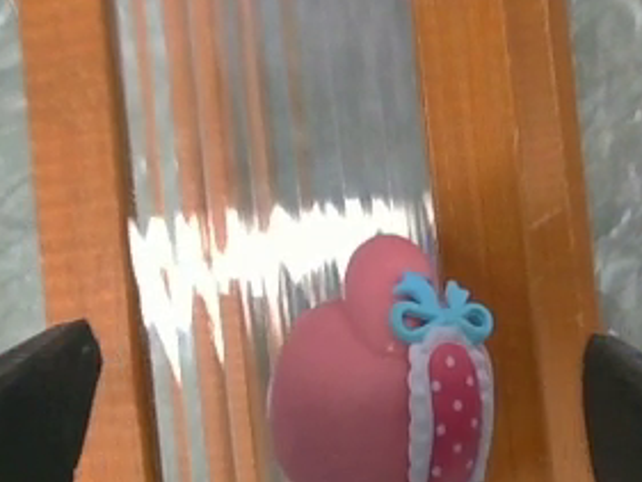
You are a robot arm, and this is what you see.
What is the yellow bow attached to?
The bow is blue, not yellow; it's on the pink object.
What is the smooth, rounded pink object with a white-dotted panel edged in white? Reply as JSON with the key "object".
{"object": "toy"}
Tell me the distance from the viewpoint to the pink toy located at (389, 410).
Around 15.5 centimeters.
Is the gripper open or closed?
The gripper is open, with its two dark fingers wide apart.
